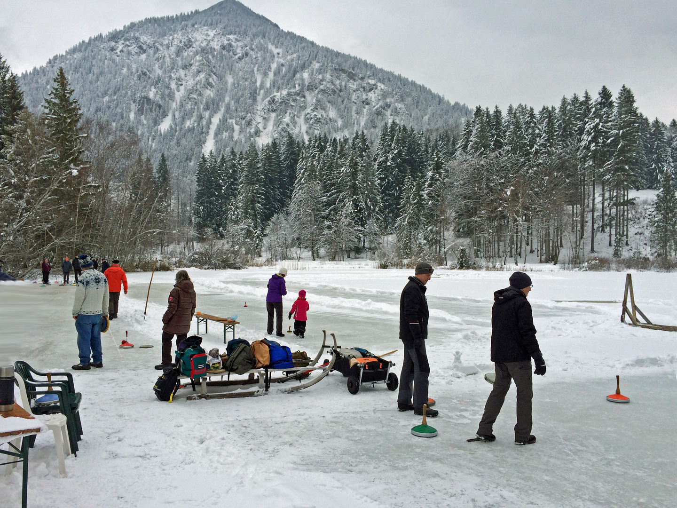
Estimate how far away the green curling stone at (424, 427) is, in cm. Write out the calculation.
Opposite edges: (424, 403), (424, 437)
True size ~ 35.5 cm
Size in the image = 437 - 403 = 34 px
Focal length ~ 450 px
Depth = focal length * true size / size in the image = 450 * 35.5 / 34 = 469.9 cm
